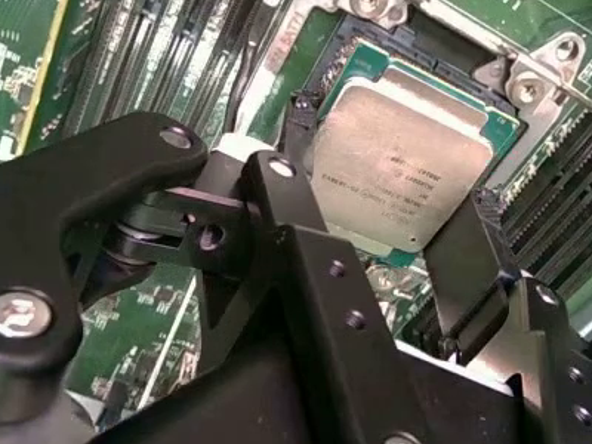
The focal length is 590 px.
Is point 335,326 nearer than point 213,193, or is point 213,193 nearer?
point 335,326

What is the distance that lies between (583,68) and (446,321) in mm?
74

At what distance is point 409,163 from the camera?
0.144 metres

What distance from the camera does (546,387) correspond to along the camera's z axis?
8.9 centimetres

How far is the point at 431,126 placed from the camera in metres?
0.139

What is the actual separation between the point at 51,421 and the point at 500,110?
0.403 feet

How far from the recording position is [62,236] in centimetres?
7.9

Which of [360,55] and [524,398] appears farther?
[360,55]

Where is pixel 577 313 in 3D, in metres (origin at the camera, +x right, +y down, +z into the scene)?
(0.093, 0.030, 0.188)

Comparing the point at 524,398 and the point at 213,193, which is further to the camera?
the point at 213,193

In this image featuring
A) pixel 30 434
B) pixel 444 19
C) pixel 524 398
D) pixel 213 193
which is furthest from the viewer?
pixel 444 19

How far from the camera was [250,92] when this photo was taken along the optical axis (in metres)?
0.152

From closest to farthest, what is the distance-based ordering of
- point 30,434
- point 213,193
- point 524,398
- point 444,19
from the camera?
point 30,434
point 524,398
point 213,193
point 444,19

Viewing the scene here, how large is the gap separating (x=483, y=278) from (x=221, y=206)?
63 millimetres

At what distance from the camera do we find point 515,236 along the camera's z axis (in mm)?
173

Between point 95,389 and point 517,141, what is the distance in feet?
0.566

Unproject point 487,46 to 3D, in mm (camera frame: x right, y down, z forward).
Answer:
(46, -42, 136)

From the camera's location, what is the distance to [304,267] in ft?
0.280

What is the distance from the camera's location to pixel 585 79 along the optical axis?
14.5 cm

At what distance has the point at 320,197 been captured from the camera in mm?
150

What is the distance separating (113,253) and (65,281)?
1.31 inches

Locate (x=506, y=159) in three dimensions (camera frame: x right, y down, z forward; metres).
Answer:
(0.058, -0.017, 0.158)
